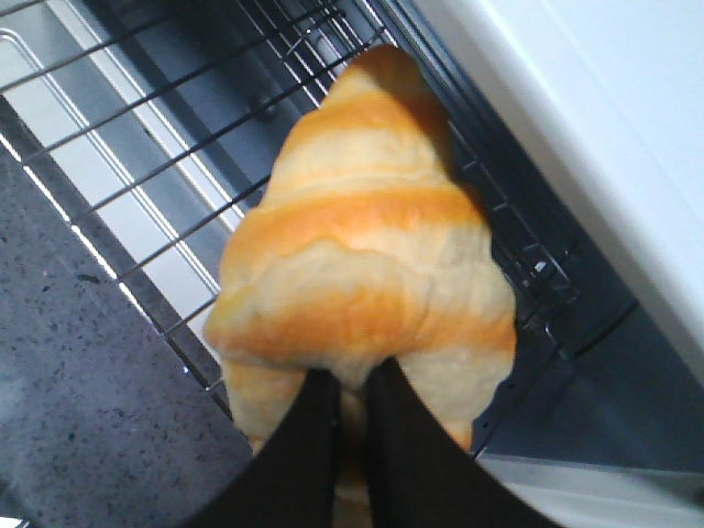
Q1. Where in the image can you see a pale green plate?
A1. not found

